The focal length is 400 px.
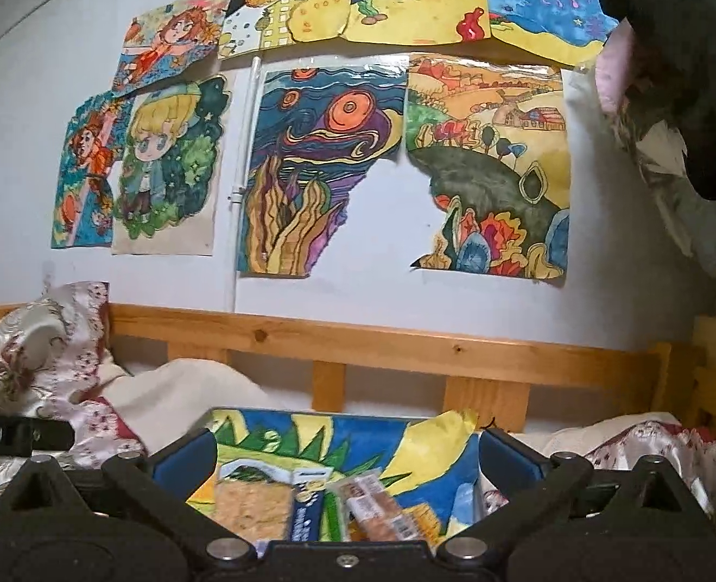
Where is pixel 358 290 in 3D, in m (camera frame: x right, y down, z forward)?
(0.001, -0.001, 0.626)

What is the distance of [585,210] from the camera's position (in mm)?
549

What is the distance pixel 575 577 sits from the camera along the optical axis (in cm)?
4.0

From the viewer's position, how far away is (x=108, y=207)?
731 millimetres

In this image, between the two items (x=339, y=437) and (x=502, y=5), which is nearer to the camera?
(x=339, y=437)

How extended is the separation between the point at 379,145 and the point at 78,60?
0.910 m

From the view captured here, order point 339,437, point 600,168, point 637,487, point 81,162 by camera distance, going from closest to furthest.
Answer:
point 637,487, point 339,437, point 600,168, point 81,162

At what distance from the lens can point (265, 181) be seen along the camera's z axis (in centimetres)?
65.5

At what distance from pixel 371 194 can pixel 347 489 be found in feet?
1.413

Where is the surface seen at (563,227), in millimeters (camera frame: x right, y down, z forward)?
(312, -103, 559)

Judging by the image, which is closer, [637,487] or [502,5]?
[637,487]

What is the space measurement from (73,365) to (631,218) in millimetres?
906

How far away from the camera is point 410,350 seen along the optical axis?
0.539 m

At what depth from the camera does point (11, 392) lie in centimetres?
39.4

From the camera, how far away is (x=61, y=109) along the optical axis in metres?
0.789

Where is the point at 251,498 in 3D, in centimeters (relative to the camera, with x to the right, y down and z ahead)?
(-10.3, 19.8, 34.5)

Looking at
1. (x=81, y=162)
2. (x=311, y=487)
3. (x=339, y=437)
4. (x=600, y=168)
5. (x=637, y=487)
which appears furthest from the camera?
(x=81, y=162)

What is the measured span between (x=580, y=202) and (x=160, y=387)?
685 millimetres

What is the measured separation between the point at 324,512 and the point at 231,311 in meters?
0.403

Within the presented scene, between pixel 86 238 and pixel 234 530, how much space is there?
74.1 cm

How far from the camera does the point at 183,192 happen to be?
0.689m

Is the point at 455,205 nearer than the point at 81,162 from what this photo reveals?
Yes

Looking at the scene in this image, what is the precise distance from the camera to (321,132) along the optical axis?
25.00 inches
